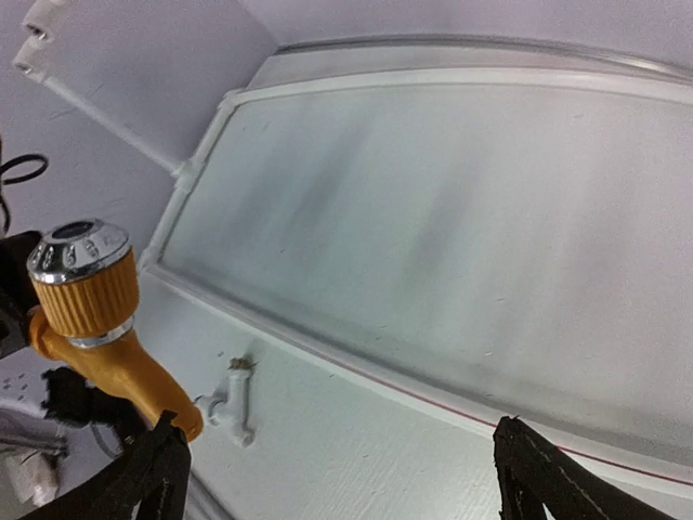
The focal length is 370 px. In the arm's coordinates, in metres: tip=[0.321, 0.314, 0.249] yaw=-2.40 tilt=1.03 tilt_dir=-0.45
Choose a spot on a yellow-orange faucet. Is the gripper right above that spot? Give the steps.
Yellow-orange faucet: pixel (82, 271)
Where the gripper would land: (493, 426)
Gap right in the image ≈ -0.059 m
Gap up in the image ≈ 0.044 m
Image right, in the arm's axes = (cos(yaw), sin(yaw)) = (cos(-2.40), sin(-2.40)) = (-0.737, -0.675)
Image up, in the arm's axes = (-sin(yaw), cos(yaw)) = (0.675, -0.737)
Move = gap right × image right + gap up × image up = -0.059 × (-0.737, -0.675) + 0.044 × (0.675, -0.737) = (0.073, 0.007) m
New position = tip + move = (0.321, 0.314) + (0.073, 0.007) = (0.394, 0.321) m
Length of the move = √(0.073² + 0.007²) = 0.073 m
Lined up (within 0.02 m)? 0.073 ≥ 0.02, so no
